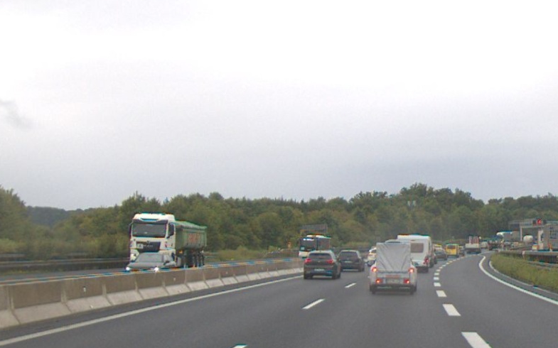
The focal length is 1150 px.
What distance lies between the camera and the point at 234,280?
49116 mm

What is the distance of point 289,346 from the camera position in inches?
727

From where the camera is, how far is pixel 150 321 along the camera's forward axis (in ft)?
81.8

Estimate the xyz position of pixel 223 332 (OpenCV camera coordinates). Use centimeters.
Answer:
(-104, 282, 2165)

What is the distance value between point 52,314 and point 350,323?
6284 mm

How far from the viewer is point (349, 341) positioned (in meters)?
19.4

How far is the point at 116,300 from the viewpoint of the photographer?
30568mm

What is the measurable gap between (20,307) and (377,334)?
7237 mm

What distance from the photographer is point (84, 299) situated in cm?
2778

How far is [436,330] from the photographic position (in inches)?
869

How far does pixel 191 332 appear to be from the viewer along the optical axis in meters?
21.9

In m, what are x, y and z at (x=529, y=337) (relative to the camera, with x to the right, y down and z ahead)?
(4.47, 2.78, 20.06)

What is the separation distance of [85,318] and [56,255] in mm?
49791

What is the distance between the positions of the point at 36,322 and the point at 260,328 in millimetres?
4522

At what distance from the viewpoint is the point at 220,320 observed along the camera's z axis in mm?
25327

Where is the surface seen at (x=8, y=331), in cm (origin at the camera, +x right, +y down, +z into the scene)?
(-493, 278, 2171)
